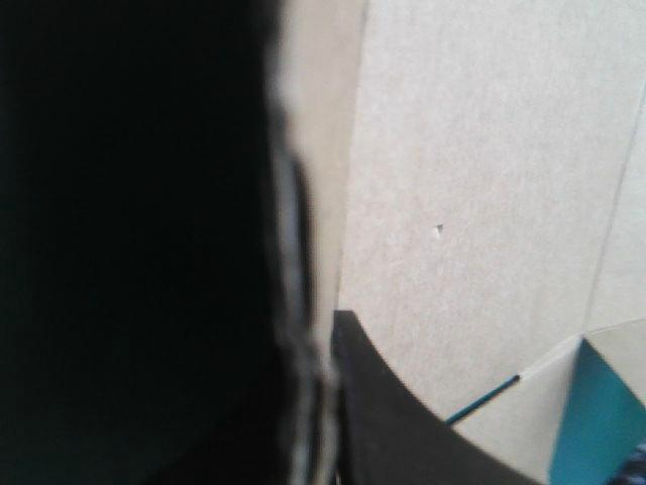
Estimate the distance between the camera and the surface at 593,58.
About 7.6 inches.

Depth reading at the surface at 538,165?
About 7.8 inches.

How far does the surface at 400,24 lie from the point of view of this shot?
About 5.0 inches.

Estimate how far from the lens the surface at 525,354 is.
About 9.8 inches.

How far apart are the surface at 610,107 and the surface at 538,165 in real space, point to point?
About 2.0 inches.

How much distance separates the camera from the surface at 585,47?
About 7.4 inches.

